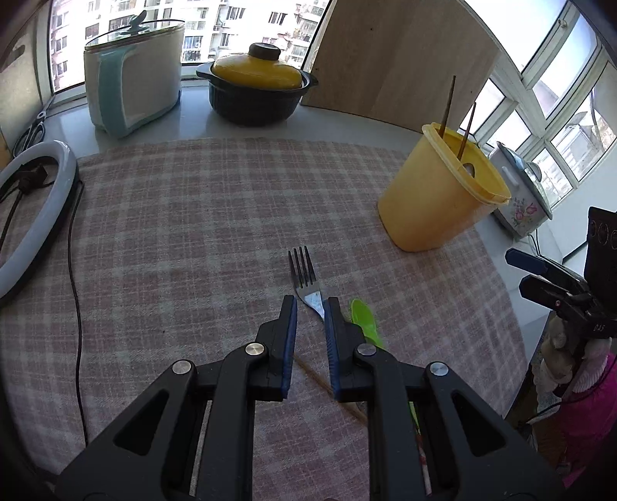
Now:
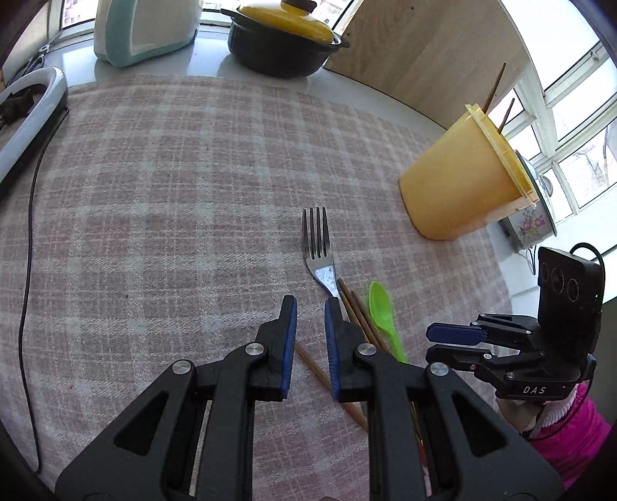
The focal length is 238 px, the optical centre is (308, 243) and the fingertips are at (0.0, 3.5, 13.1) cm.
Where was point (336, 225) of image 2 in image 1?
[319, 257]
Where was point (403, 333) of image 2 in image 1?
[388, 338]
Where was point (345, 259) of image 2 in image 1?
[330, 283]
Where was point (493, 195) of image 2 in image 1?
[456, 208]
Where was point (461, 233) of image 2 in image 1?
[444, 240]
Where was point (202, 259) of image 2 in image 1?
[216, 298]
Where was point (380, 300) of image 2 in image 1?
[362, 313]
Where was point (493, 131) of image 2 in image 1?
[447, 150]
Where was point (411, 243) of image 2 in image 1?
[391, 260]
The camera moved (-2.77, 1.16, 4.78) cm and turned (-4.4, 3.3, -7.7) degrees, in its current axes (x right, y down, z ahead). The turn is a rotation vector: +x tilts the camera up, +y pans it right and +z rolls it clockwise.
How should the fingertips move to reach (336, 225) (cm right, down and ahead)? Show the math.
Same point in image 1: (319, 257)
Lens distortion: small
Corrected for the turn = (319, 257) rotated by (4.4, -3.3, 7.7) degrees = (305, 239)
Disparity in x = 305 − 336 = -31 px
Pixels from centre = 305 − 308 = -3 px
Depth = (focal length × move right − pixels from centre × move ahead) / disparity = (238 × (-2.77) − (-3) × 4.78) / (-31) = (-659.26 − (-14.34)) / (-31) = -644.92 / (-31) = 20.8 cm
Right of the camera = (x − centre x) × depth / focal length = (336 − 308) × 20.8 / 238 = 2.4 cm
Down from the camera = (y − centre y) × depth / focal length = (225 − 243) × 20.8 / 238 = -1.6 cm
Offset = (right, down, depth) − fingertips = (2.4, -1.6, 20.8) − (0.0, 3.5, 13.1) = (2.4, -5.1, 7.7) cm
Between the fingers? no
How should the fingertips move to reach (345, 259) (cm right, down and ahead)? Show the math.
Same point in image 1: (330, 283)
Lens distortion: small
Corrected for the turn = (330, 283) rotated by (4.4, -3.3, 7.7) degrees = (312, 266)
Disparity in x = 312 − 345 = -33 px
Pixels from centre = 312 − 308 = 4 px
Depth = (focal length × move right − pixels from centre × move ahead) / disparity = (238 × (-2.77) − 4 × 4.78) / (-33) = (-659.26 − 19.12) / (-33) = -678.38 / (-33) = 20.6 cm
Right of the camera = (x − centre x) × depth / focal length = (345 − 308) × 20.6 / 238 = 3.2 cm
Down from the camera = (y − centre y) × depth / focal length = (259 − 243) × 20.6 / 238 = 1.4 cm
Offset = (right, down, depth) − fingertips = (3.2, 1.4, 20.6) − (0.0, 3.5, 13.1) = (3.2, -2.1, 7.5) cm
Between the fingers? no
